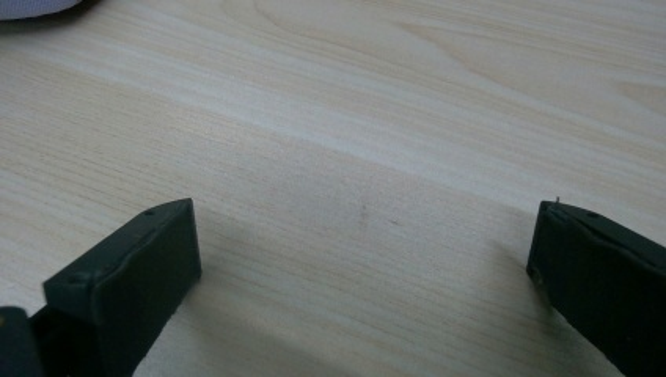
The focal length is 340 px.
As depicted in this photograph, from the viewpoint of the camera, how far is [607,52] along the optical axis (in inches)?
5.52

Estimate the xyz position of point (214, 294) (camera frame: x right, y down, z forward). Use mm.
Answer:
(-34, 30, 97)

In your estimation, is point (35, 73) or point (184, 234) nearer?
point (184, 234)

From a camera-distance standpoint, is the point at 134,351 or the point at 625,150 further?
the point at 625,150

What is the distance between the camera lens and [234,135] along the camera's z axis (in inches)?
4.78

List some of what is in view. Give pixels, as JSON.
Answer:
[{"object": "pouch", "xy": [36, 7]}]

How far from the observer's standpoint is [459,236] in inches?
4.14

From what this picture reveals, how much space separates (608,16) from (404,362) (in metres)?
0.171

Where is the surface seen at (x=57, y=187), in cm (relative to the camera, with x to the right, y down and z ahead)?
(-9.1, 0.0, 11.2)

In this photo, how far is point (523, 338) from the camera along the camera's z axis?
92mm

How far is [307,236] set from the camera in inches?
4.13

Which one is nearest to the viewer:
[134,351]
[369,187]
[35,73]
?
[134,351]

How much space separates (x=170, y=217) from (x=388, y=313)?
0.062 metres

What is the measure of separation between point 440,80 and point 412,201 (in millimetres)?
54

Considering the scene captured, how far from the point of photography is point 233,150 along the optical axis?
0.390 feet

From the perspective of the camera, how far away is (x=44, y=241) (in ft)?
0.342

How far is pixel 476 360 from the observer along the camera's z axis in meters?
0.090

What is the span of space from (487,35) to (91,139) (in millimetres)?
161
